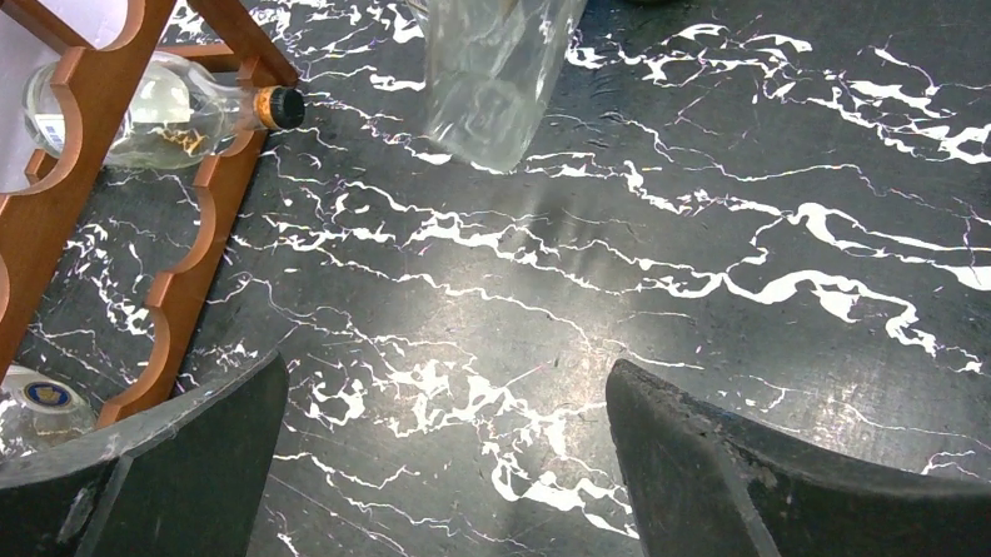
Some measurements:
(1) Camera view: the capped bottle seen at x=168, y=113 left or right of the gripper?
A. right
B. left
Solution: B.
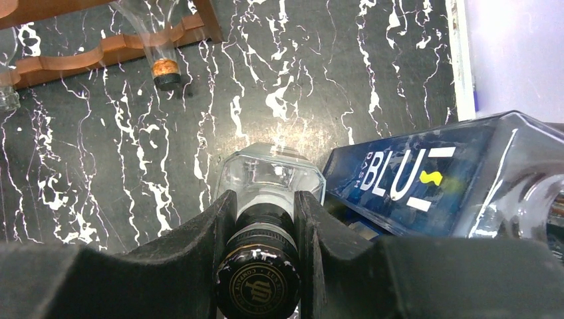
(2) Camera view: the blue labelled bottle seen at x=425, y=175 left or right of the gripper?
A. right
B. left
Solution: A.
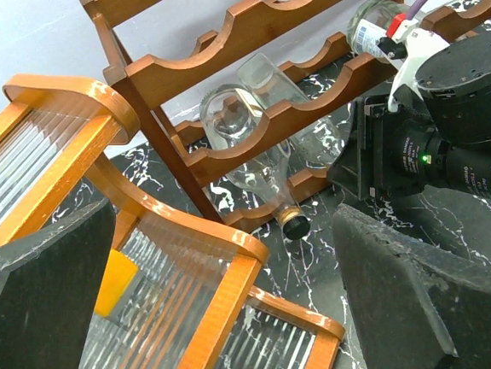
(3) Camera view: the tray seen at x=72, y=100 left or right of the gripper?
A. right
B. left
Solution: B.
